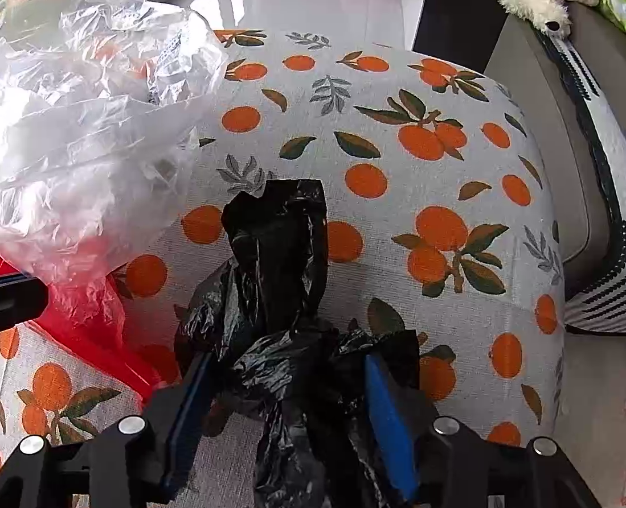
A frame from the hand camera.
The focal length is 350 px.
the tablecloth at pixel <432, 145> depth (from camera): 0.178 m
camera-to-point at <307, 464> distance: 0.077 m
